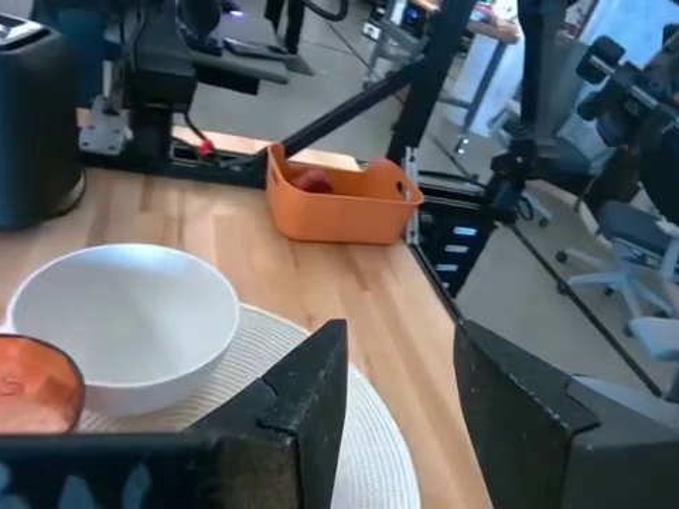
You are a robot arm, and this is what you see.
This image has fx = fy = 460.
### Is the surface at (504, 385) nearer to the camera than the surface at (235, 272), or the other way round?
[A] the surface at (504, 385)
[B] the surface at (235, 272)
A

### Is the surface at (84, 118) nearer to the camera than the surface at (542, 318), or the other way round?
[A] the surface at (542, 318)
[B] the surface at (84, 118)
B

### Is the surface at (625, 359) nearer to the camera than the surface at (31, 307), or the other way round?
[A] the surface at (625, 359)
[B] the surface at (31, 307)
B

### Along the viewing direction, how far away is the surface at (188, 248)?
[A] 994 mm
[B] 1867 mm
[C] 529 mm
C

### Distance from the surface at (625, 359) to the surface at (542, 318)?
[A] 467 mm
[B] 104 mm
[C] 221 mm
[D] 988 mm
A

